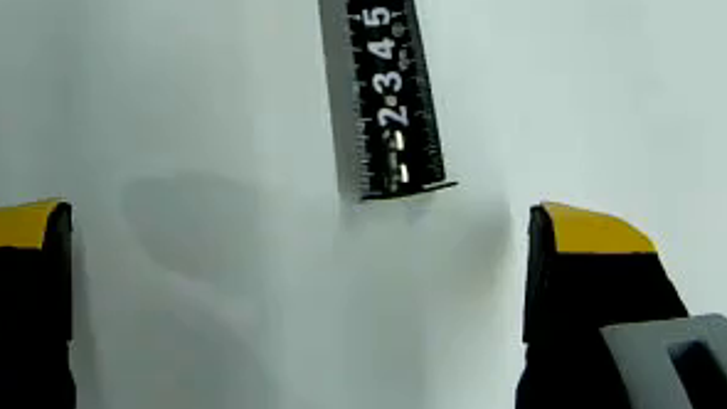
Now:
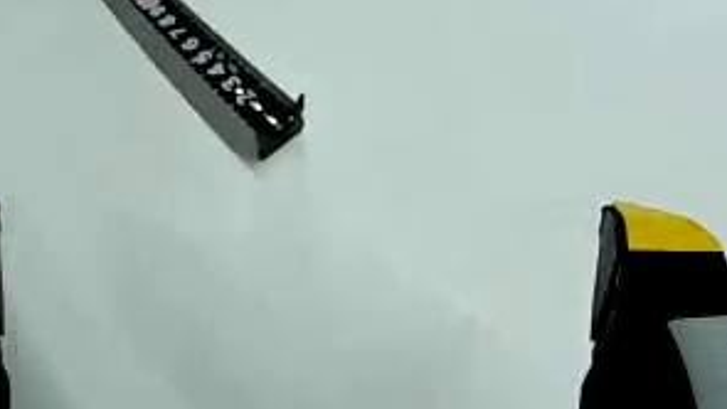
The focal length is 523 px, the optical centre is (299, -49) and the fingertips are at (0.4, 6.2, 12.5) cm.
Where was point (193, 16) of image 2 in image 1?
out of view
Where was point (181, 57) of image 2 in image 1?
[345, 0]
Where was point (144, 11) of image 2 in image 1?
out of view
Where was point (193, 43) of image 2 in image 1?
out of view
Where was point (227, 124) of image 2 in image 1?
[347, 128]
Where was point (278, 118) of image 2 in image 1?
[411, 173]
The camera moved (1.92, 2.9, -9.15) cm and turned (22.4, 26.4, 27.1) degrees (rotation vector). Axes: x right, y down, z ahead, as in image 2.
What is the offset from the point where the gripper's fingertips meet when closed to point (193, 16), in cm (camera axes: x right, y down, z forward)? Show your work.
In image 1: out of view, so can't triangulate
Depth by eye ~ 23.9 cm
Right of the camera = (x - centre x) * depth / focal length = (193 - 299) * 23.9 / 523 = -4.8 cm
Down from the camera = (y - centre y) * depth / focal length = (16 - (-49)) * 23.9 / 523 = 3.0 cm
From the fingertips = (right, down, depth) - fingertips = (-4.8, 3.0, 23.9) - (0.4, 6.2, 12.5) = (-5.2, -3.2, 11.4) cm
Would the fingertips close on that exact spot? no
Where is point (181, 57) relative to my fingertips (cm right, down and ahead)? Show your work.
In image 1: (345, 0)
Lens distortion: small
With the camera's turn undone = (345, 0) rotated by (-22.4, -26.4, -27.1) degrees = (169, 262)
Shift in y = 262 - 57 = 205 px
Pixels from centre = 262 - (-49) = 311 px
Depth = (focal length * move down - pixels from centre * move ahead) / shift = (523 * 2.9 - 311 * (-9.15)) / 205 = (1516.7 - (-2845.65)) / 205 = 4362.35 / 205 = 21.3 cm
Right of the camera ~ -5.0 cm
Down from the camera ~ 4.5 cm
From the fingertips = (right, down, depth) - fingertips = (-5.0, 4.5, 21.3) - (0.4, 6.2, 12.5) = (-5.4, -1.7, 8.8) cm
Would the fingertips close on that exact spot? no
